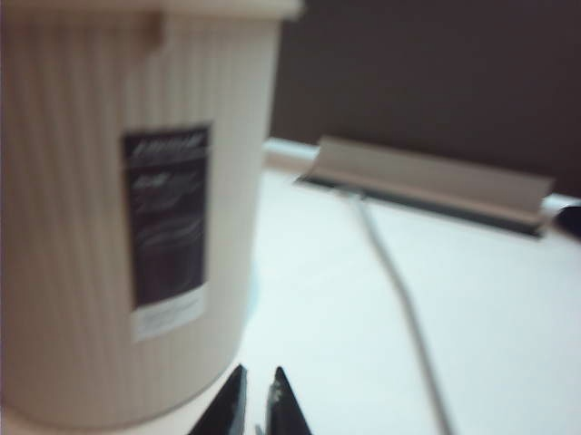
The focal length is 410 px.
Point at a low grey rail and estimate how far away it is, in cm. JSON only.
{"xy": [436, 181], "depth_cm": 67.7}
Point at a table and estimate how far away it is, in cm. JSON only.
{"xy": [364, 317], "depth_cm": 38.3}
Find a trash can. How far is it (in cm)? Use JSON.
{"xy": [73, 227], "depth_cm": 19.4}
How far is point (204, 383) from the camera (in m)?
0.296
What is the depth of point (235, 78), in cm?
20.4
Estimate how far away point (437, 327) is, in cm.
37.6
